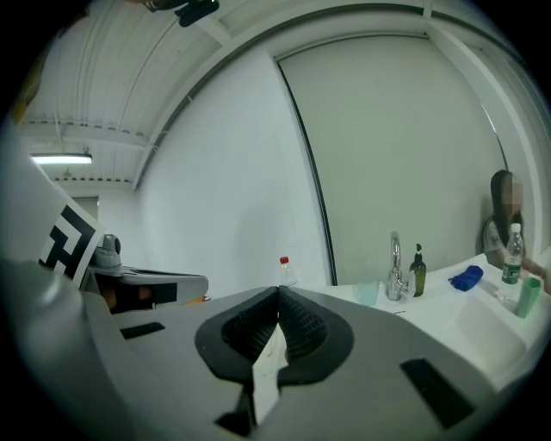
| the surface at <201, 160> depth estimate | 0.934 m. |
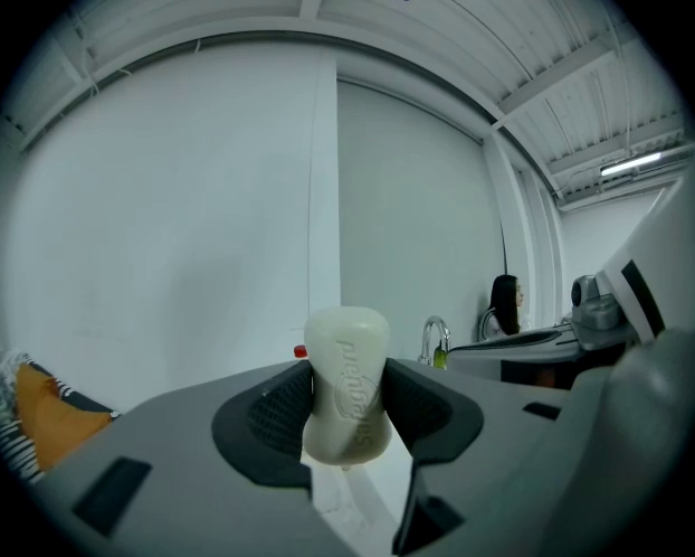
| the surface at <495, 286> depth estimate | 0.999 m. |
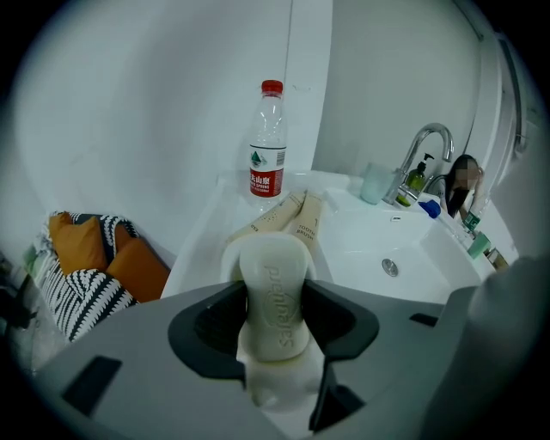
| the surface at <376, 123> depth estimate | 0.393 m. |
